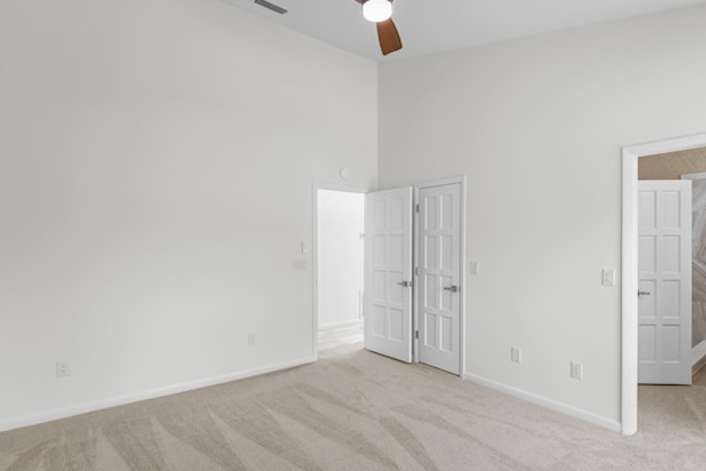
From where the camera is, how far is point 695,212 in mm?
4806

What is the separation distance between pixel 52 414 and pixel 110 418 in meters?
0.42

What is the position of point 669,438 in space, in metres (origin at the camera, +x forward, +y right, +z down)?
(2.75, 2.28, 1.46)

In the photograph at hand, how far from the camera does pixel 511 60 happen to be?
146 inches

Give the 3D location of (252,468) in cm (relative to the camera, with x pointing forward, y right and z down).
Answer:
(254, -61, 145)

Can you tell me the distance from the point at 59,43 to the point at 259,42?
68.4 inches

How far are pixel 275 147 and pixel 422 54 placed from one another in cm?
196

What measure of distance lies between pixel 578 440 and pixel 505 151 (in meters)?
2.47

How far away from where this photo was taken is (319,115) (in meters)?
4.84

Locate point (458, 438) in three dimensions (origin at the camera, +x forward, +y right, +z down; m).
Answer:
(2.83, 0.76, 1.45)

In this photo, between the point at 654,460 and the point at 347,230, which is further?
the point at 347,230

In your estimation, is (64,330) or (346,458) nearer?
(346,458)

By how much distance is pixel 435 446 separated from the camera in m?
2.73

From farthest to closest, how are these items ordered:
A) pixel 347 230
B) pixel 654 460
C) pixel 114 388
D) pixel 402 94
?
pixel 347 230
pixel 402 94
pixel 114 388
pixel 654 460

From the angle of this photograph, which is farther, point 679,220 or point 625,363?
point 679,220

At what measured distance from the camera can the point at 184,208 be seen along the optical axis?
13.0 feet

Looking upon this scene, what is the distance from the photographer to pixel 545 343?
3402mm

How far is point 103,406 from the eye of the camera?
3521 millimetres

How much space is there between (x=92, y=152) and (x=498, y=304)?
12.4ft

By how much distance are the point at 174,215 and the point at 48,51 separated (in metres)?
1.53

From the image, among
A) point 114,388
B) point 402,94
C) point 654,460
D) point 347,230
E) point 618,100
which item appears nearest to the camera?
point 654,460

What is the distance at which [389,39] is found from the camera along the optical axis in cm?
285

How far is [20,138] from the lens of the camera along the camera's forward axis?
3270mm
